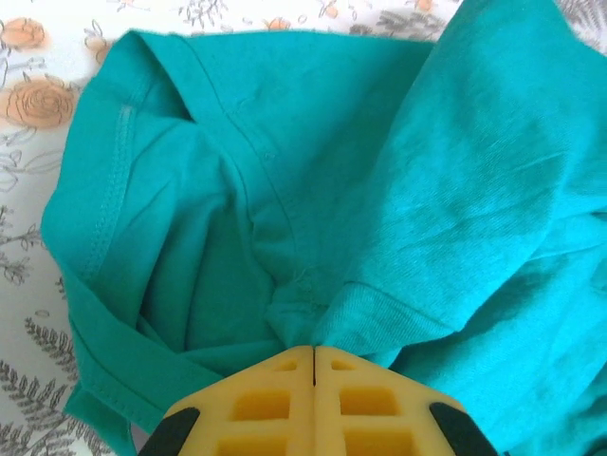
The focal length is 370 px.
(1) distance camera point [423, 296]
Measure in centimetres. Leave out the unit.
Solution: 10.6
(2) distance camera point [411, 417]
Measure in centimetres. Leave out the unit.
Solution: 6.1
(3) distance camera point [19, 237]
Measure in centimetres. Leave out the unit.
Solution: 16.0
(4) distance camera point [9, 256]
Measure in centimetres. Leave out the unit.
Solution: 15.7
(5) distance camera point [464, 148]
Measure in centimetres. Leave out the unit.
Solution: 12.3
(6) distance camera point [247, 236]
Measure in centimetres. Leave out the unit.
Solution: 16.7
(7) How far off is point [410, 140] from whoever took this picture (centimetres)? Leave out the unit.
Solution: 12.7
